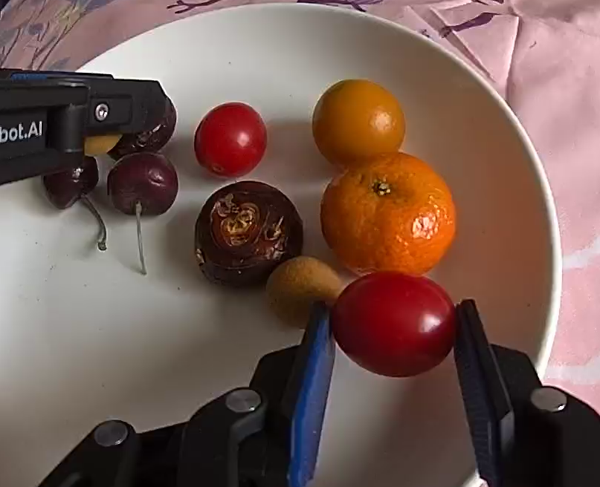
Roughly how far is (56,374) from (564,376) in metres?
0.193

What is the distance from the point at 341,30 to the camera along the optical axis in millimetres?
202

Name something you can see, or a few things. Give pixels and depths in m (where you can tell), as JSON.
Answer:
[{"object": "yellow-orange fruit", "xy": [357, 121], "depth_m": 0.162}, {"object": "dark brown water chestnut", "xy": [248, 234]}, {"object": "red cherry tomato", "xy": [395, 322], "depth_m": 0.105}, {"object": "mandarin", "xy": [387, 214], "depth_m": 0.136}, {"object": "small longan", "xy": [300, 280], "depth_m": 0.143}, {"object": "white plate", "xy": [121, 368], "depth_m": 0.162}]

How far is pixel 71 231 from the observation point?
19.9 centimetres

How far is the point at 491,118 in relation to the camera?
15.6cm

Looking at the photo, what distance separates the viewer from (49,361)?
0.551 ft

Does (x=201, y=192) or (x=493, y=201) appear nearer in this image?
(x=493, y=201)

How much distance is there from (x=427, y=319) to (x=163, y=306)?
107 millimetres

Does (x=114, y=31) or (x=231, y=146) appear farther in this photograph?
(x=114, y=31)

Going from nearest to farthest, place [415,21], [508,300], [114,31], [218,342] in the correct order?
[508,300] < [218,342] < [415,21] < [114,31]

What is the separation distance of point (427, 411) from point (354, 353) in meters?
0.036

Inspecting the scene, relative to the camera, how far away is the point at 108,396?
0.517 ft

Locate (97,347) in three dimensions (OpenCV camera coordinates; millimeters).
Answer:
(-83, 42, 169)

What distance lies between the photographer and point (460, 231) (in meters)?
0.154

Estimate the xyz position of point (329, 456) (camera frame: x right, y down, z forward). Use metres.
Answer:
(0.007, 0.068, 0.134)

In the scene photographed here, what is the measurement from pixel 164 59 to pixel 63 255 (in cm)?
11.3

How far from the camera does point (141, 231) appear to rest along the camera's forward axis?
191 millimetres

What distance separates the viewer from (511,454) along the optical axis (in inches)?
2.58
